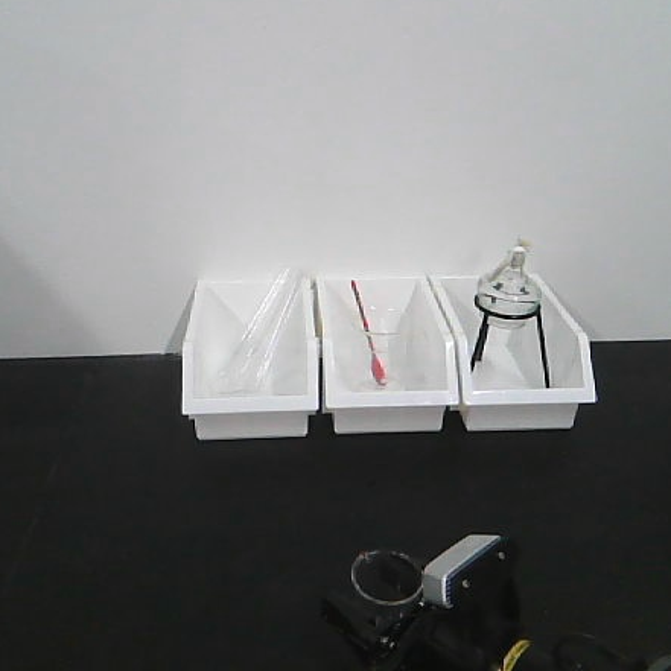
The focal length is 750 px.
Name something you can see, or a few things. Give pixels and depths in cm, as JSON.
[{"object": "small beaker in bin", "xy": [387, 349], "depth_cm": 99.8}, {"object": "red glass dropper", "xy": [378, 368], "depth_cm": 98.8}, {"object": "clear glass tubes", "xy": [245, 365], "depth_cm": 101.1}, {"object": "black metal tripod stand", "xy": [483, 329], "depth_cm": 105.0}]
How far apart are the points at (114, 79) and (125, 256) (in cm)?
22.6
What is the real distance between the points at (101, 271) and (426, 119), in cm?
47.6
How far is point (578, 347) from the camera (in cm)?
89.2
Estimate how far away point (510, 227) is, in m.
1.020
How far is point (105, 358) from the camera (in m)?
1.060
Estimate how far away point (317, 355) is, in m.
0.867
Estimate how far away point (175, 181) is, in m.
0.963
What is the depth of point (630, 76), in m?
0.956
